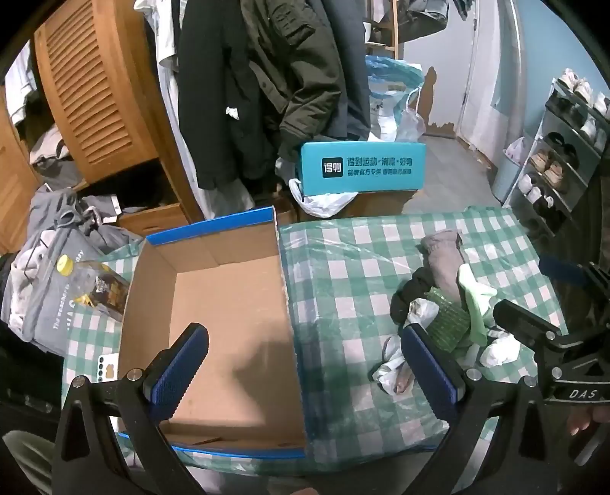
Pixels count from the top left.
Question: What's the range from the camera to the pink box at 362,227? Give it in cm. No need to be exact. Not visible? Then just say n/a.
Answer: n/a

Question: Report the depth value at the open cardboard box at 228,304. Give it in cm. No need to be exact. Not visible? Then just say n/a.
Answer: 37 centimetres

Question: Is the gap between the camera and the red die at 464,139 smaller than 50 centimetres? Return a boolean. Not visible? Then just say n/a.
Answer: n/a

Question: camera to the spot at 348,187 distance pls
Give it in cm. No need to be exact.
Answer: 57 centimetres

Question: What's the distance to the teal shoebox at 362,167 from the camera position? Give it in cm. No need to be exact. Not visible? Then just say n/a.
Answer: 54 centimetres

